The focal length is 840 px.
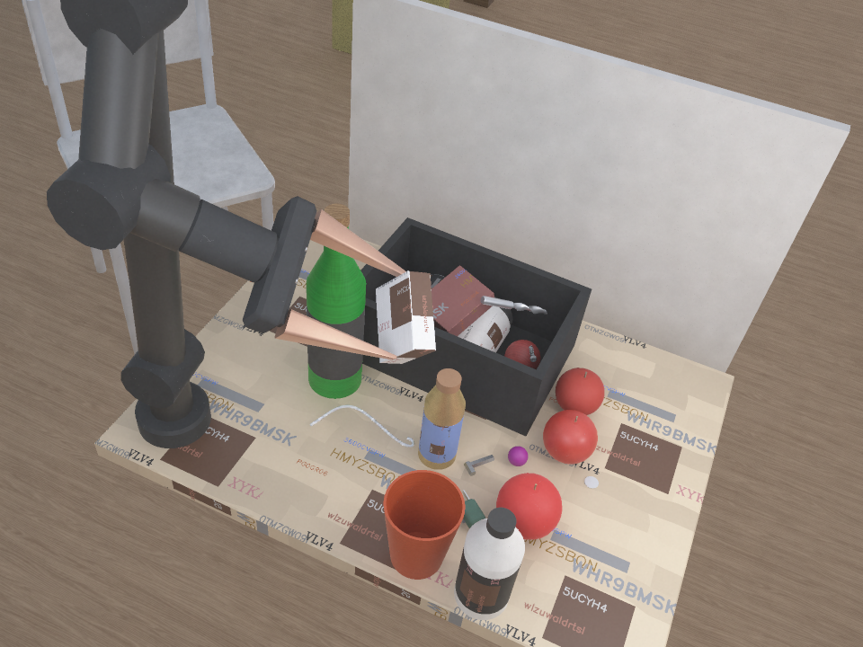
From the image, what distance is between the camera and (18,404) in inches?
82.43

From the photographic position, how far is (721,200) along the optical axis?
1.291m

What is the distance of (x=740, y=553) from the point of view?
78.00 inches

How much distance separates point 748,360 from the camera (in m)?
2.433

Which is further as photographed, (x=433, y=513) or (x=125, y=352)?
(x=125, y=352)

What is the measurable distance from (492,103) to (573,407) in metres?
0.520

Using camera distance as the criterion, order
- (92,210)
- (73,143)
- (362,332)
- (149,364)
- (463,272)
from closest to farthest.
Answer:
(92,210) → (149,364) → (362,332) → (463,272) → (73,143)

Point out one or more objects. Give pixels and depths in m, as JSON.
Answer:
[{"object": "bottle", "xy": [489, 565], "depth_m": 0.881}]

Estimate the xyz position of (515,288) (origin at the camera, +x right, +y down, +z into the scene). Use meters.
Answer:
(0.126, -0.052, 1.250)

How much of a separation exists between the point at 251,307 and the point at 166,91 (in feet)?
0.690

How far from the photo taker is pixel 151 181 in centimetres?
72.5

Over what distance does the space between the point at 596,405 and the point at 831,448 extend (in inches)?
54.33

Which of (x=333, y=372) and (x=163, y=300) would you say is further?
(x=333, y=372)

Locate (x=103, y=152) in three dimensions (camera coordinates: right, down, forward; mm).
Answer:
(-272, -142, 695)

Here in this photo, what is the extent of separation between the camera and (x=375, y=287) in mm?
1228

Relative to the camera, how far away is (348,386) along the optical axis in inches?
45.75

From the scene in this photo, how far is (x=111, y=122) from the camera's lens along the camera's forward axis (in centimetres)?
69.0

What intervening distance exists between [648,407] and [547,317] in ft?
0.648
